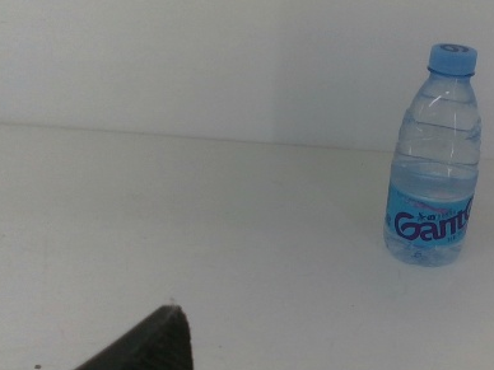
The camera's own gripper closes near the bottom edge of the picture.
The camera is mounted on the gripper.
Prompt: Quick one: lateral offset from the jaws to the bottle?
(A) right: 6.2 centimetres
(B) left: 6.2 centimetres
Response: A

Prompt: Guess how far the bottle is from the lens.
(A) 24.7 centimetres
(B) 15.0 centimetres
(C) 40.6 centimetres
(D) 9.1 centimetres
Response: C

